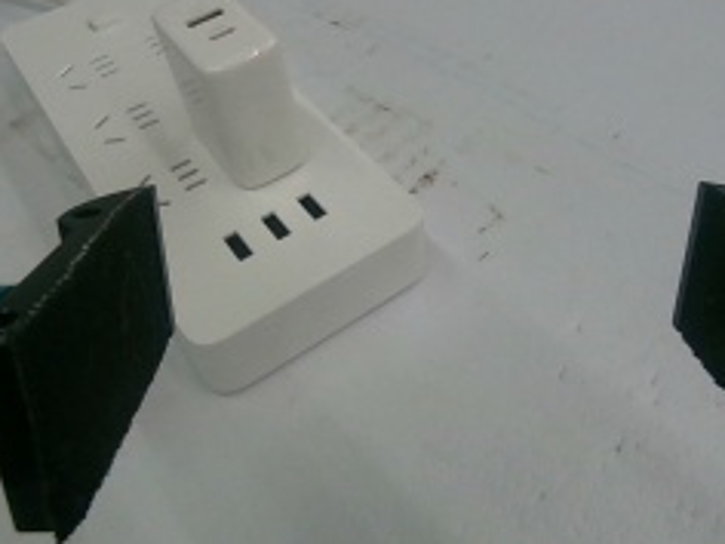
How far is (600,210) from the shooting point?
0.829 feet

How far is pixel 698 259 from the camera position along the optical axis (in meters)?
0.10

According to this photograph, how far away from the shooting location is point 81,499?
0.08m

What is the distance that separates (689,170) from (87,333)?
9.78 inches

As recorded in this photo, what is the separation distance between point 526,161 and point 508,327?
8.2cm

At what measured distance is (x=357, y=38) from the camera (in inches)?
13.12

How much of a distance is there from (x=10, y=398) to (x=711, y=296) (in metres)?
0.09

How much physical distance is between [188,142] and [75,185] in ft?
0.22

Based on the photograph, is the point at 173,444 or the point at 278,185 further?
the point at 278,185

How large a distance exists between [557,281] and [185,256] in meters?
0.13

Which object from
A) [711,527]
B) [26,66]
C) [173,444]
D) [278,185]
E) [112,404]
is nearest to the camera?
[112,404]

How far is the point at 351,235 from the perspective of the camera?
0.697 feet

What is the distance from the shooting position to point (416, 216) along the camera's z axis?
0.22 metres

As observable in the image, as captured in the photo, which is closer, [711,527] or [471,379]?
[711,527]

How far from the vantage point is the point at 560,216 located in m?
0.25

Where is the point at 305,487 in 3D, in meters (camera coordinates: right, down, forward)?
(-0.016, 0.062, 0.194)

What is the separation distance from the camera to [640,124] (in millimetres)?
281

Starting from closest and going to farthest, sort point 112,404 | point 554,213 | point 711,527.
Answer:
point 112,404
point 711,527
point 554,213

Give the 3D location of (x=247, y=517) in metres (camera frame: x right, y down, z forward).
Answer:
(-0.032, 0.069, 0.190)

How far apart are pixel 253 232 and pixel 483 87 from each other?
0.471 feet

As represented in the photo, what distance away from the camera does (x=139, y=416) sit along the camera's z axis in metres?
0.21

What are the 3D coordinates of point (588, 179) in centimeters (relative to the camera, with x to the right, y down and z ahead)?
(9.0, -3.7, 26.3)

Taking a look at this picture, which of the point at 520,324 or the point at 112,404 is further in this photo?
the point at 520,324
